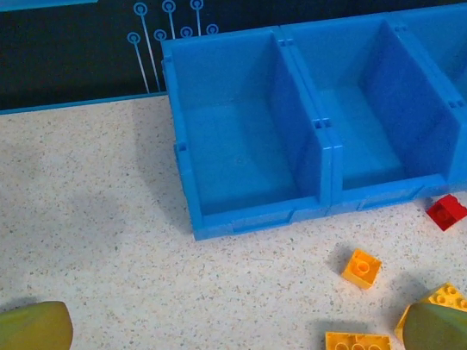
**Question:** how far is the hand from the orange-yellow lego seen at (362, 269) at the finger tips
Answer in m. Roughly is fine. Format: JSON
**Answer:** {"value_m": 0.32}

